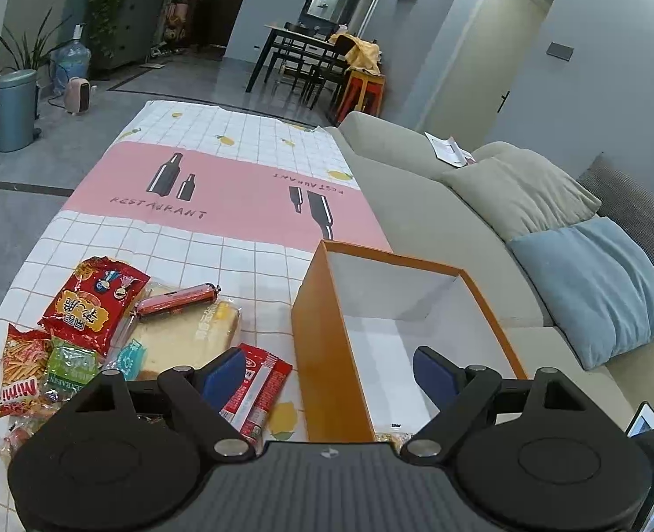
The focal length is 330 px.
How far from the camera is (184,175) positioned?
549mm

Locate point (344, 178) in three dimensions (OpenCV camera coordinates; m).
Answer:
(0.043, -0.216, 0.795)

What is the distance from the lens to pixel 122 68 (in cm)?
246.1

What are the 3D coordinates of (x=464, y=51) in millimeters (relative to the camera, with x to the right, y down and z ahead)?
(1092, -1727, 2053)

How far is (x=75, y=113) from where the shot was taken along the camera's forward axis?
141.9 cm

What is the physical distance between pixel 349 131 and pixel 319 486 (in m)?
1.23

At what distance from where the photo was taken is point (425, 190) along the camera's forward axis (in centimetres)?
94.7

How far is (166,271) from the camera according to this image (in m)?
0.37

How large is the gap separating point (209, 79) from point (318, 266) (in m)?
3.39

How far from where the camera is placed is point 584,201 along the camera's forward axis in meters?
0.80

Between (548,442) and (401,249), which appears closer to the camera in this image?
(548,442)

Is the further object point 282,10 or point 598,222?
point 282,10

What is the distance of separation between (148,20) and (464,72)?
10.366ft

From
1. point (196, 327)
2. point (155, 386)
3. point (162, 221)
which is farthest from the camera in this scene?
point (162, 221)

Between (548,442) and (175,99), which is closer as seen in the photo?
(548,442)

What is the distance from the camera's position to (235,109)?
2278 mm

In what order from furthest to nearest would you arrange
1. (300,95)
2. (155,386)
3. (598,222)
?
(300,95), (598,222), (155,386)

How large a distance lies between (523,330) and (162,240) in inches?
25.80

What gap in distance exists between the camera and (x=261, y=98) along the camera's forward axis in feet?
9.15

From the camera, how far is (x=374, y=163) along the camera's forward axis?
995 mm

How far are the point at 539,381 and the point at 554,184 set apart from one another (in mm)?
1082

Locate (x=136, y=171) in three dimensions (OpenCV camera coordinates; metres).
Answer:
(-0.345, -0.172, 0.506)

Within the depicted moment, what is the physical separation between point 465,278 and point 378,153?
0.79 m
